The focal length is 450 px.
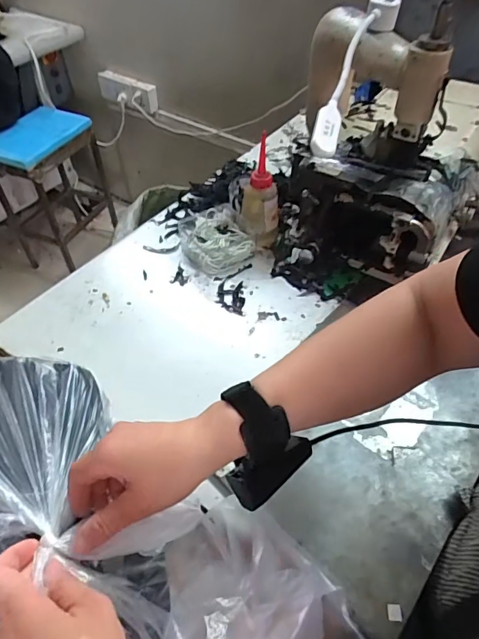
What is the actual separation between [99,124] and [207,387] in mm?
1496

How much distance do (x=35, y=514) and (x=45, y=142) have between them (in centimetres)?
136.0

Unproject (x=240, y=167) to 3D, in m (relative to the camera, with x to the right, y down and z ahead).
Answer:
(0.002, -0.306, 0.899)

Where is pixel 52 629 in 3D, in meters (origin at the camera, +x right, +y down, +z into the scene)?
(-0.105, 0.174, 0.256)

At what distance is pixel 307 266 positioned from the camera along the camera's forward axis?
2.316 feet

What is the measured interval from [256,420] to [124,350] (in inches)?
12.79

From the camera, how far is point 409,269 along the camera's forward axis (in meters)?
0.651

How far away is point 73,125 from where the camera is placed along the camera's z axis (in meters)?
1.457

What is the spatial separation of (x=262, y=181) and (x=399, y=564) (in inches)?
20.24

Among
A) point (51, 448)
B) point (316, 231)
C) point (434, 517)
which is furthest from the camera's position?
point (316, 231)

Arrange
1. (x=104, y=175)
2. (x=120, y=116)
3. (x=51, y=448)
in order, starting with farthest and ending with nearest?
(x=104, y=175) > (x=120, y=116) > (x=51, y=448)

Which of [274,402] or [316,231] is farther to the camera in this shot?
[316,231]

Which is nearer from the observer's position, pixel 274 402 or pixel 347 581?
pixel 274 402

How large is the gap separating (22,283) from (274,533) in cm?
164.3

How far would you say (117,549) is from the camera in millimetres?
345

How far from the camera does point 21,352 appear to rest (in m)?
0.603

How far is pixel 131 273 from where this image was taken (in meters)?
0.703

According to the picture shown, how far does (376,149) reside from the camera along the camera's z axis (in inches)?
25.41

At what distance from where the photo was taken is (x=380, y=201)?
63.3cm

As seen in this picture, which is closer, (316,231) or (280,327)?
(280,327)

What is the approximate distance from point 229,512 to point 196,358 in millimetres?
225

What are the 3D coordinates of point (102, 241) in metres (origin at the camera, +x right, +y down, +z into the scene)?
(-0.581, -0.332, 1.895)

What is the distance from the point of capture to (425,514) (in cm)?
47.3
